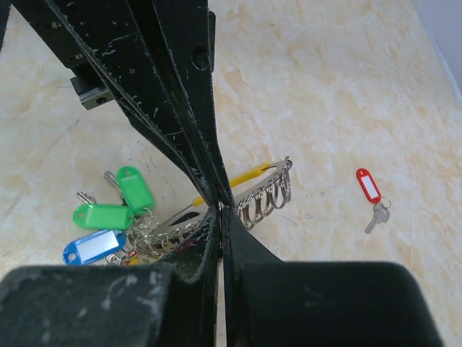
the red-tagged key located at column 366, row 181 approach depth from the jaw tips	0.150 meters
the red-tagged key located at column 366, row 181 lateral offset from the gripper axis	Right 0.181 meters
